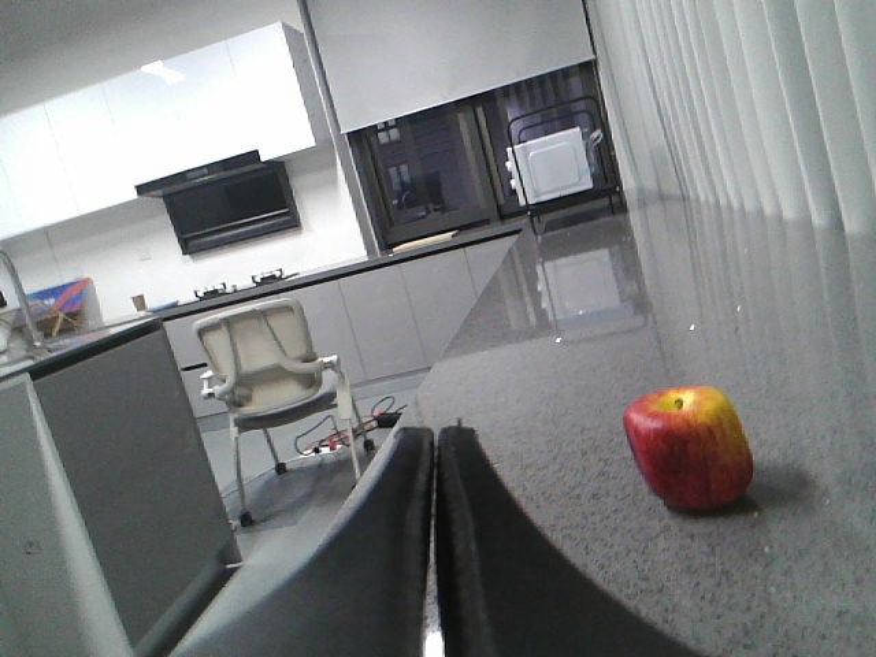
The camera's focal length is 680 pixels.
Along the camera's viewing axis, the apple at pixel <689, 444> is 15.0 inches out.
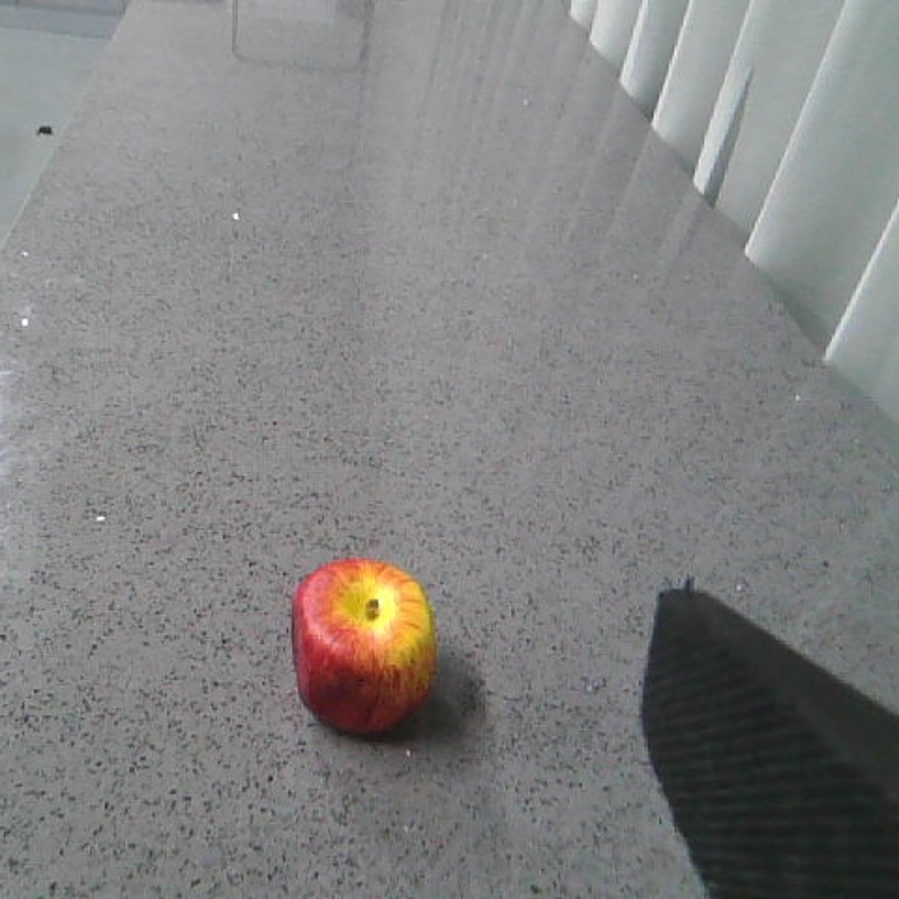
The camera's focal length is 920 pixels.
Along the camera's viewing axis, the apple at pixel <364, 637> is 15.7 inches out.
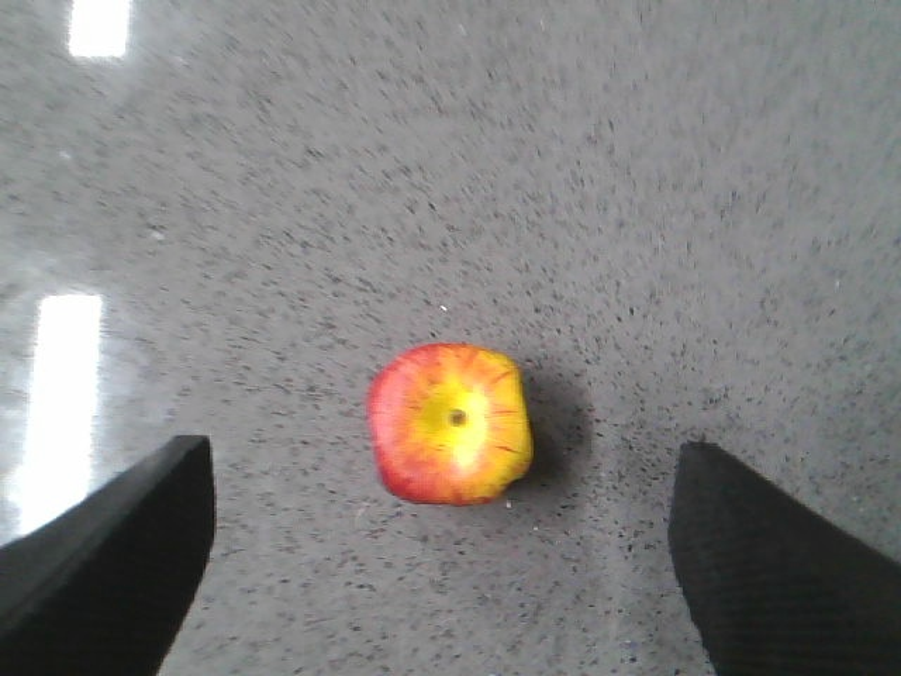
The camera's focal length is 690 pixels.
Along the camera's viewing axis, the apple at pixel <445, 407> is 9.9 inches out.
